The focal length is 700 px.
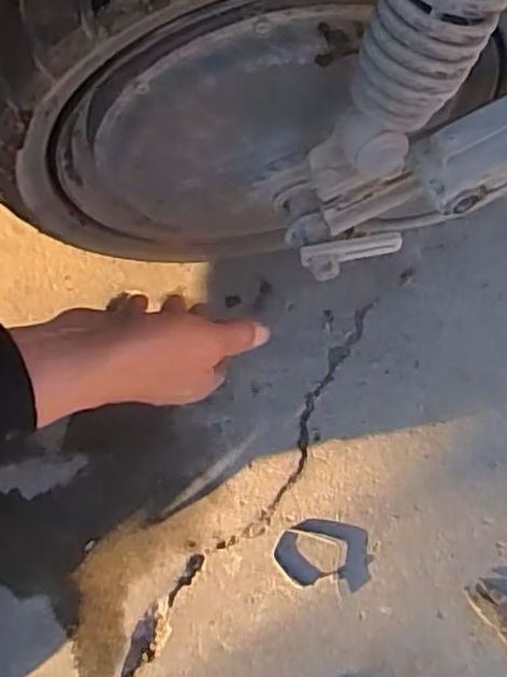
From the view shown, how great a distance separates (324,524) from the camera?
0.489 metres

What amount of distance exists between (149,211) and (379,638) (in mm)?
314

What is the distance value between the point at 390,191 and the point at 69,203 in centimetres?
19.3

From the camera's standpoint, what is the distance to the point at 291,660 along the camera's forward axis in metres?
0.451

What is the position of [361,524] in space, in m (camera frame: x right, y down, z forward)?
(0.078, 0.130, 0.485)

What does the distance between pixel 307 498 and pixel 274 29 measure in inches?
12.20

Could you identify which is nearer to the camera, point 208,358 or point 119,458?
point 208,358

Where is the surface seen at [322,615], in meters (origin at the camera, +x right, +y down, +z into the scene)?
(0.048, 0.181, 0.460)

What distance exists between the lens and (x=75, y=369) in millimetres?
364

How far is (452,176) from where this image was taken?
347 millimetres

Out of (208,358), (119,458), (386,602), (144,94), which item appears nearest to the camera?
(144,94)

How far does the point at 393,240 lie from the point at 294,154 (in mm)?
76

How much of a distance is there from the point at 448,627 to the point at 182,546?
0.610ft

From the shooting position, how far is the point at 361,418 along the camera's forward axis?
521 mm

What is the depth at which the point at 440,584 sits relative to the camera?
18.06 inches

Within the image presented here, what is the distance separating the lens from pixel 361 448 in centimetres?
51.0

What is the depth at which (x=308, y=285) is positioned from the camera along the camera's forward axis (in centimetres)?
58.3

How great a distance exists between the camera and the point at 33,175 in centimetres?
39.8

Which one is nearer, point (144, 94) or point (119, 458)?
point (144, 94)

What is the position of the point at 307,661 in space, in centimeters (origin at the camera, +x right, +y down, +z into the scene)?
(3.7, 20.5, 44.8)

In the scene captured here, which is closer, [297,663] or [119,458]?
[297,663]

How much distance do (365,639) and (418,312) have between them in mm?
248

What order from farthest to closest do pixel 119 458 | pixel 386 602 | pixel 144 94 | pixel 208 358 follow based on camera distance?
pixel 119 458
pixel 386 602
pixel 208 358
pixel 144 94
